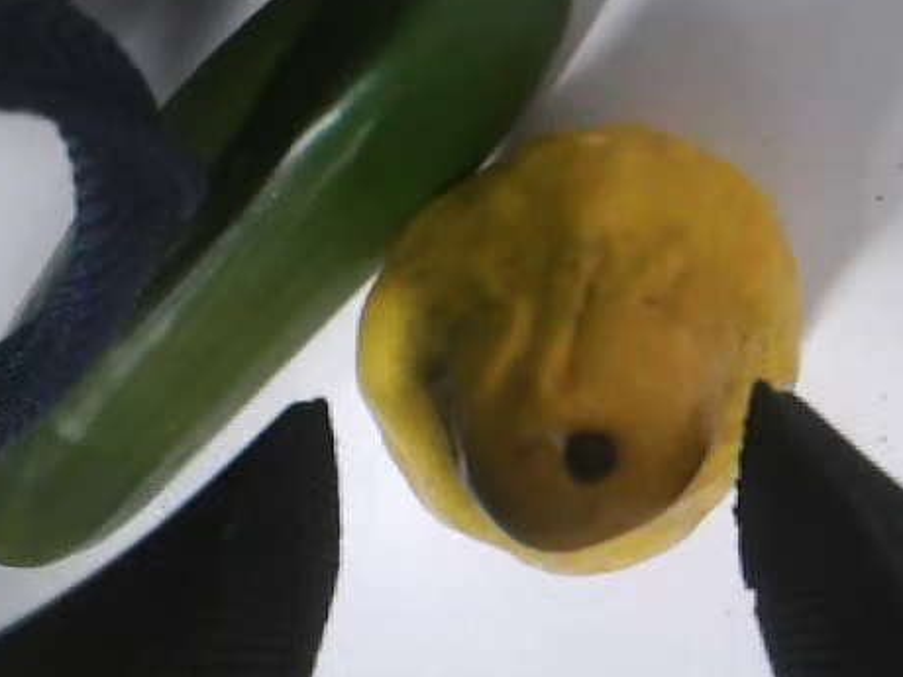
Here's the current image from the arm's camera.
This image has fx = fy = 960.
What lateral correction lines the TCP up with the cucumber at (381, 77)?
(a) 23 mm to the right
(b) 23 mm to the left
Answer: (b)
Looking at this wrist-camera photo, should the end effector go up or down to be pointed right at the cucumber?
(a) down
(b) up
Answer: (b)
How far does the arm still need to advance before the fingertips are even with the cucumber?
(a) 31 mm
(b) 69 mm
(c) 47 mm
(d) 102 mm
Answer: (c)
